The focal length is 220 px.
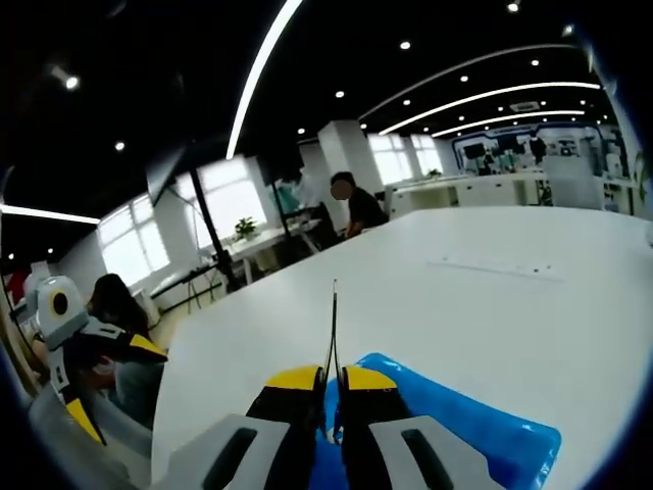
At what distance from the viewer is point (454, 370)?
166 mm

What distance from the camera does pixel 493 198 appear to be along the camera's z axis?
179.3 centimetres

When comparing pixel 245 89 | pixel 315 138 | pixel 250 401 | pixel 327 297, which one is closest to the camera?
pixel 250 401

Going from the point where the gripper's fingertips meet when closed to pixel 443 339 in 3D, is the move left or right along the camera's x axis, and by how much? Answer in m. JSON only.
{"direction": "right", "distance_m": 0.127}

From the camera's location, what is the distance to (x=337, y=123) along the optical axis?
342.7cm

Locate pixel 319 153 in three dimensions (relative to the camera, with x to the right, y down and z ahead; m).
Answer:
(-0.220, -2.383, 4.330)

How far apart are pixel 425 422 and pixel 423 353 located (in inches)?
7.03

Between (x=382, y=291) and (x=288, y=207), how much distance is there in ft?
5.200

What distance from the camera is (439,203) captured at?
9.391 feet

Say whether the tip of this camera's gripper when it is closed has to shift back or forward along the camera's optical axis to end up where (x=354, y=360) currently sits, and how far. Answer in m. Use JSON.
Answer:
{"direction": "forward", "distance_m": 0.107}

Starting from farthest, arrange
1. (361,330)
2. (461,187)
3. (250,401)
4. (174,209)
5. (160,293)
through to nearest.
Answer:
1. (174,209)
2. (461,187)
3. (160,293)
4. (361,330)
5. (250,401)

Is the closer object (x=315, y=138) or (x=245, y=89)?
(x=245, y=89)

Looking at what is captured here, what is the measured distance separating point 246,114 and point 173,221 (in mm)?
2374

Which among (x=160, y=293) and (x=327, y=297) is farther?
(x=160, y=293)

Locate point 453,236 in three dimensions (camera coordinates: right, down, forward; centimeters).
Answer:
(34.1, -6.9, 52.1)

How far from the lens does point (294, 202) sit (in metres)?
1.779

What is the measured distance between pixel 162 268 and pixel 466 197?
5.081 meters

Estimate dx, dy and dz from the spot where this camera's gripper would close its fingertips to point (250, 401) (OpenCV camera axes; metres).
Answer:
(-0.097, 0.102, 0.075)

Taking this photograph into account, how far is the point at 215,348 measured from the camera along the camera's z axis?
0.334 meters

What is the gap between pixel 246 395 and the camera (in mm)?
212

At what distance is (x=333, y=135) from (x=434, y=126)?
3.401 metres

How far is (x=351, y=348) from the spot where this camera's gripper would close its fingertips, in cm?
14.0

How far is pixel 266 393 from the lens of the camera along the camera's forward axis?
6.9 cm

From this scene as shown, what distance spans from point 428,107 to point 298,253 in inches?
171.39

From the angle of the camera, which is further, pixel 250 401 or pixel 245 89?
pixel 245 89

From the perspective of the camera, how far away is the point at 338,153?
3.654m

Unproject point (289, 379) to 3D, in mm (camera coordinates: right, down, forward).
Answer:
(-18, 51, 82)
